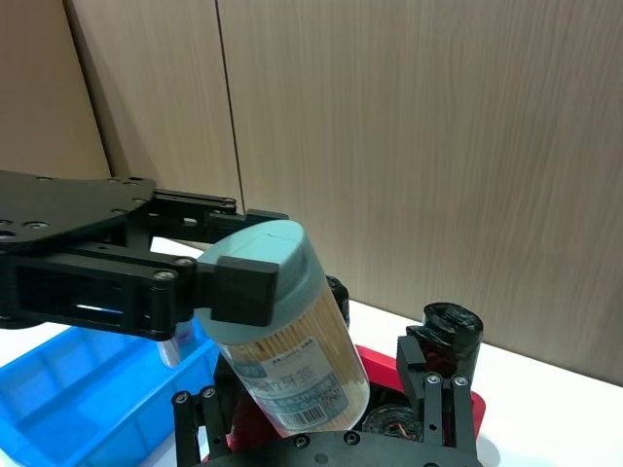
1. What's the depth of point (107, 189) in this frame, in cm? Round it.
15 cm
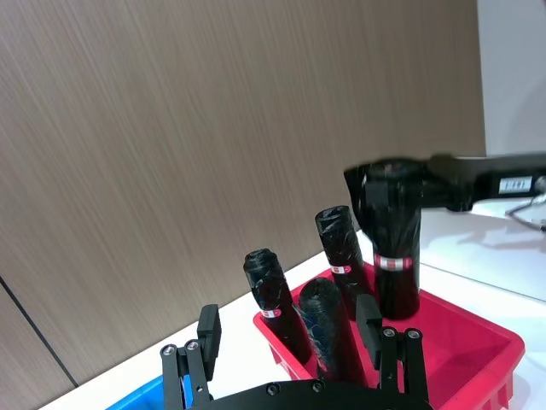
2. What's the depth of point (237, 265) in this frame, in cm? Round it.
61 cm
